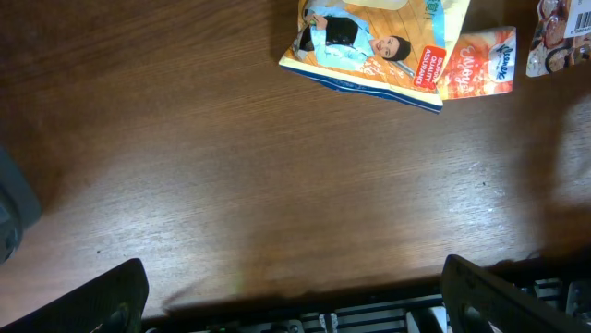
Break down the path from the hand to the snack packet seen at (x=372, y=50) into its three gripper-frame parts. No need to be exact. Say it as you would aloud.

Right: six centimetres / up: five centimetres / forward: sixteen centimetres.

